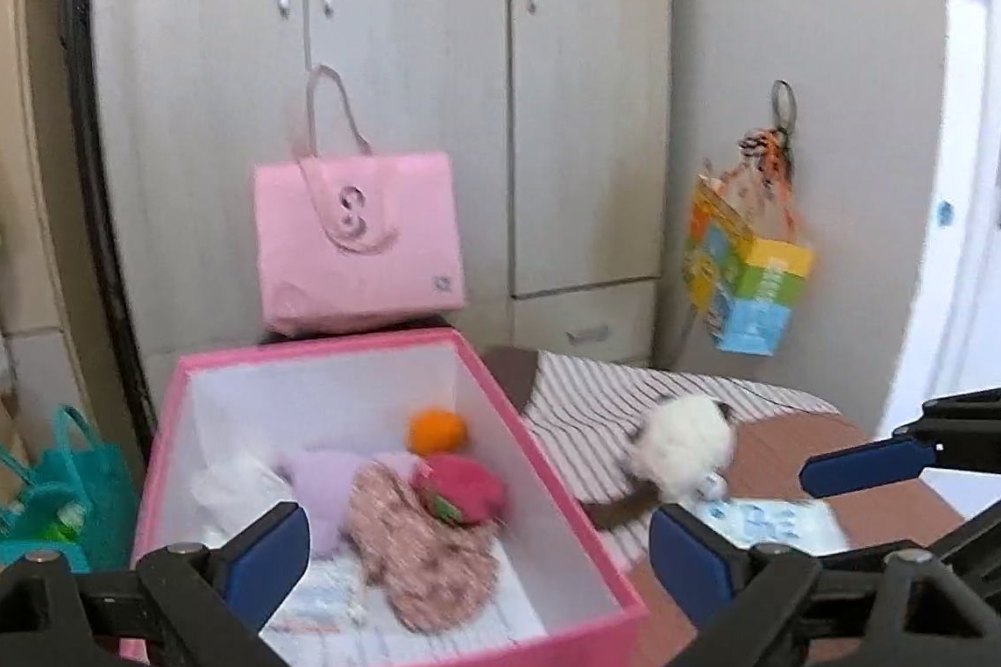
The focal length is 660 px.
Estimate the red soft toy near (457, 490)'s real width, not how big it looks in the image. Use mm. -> 59
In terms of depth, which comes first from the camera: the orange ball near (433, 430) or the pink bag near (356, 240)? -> orange ball
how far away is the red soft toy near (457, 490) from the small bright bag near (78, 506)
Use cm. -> 84.8
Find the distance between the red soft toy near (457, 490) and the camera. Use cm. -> 39.5
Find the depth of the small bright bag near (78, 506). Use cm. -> 92.3
